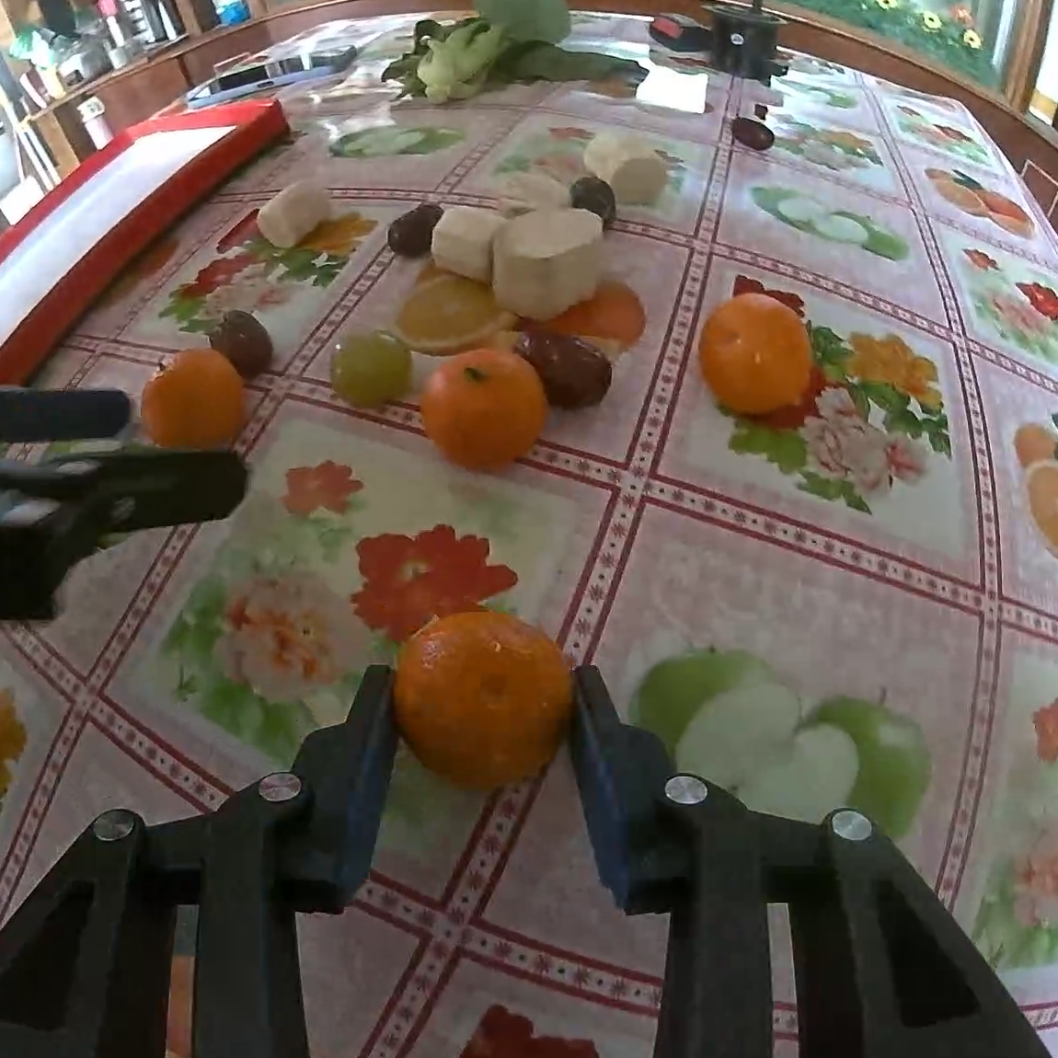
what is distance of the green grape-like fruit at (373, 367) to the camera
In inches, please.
6 in or so.
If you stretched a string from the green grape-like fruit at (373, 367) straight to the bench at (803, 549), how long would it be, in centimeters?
Somewhere around 13 cm.
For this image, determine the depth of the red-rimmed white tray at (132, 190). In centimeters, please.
Roughly 30 cm.
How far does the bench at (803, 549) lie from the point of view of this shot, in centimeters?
Estimated at 14 cm.
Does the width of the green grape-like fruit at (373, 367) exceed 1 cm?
yes
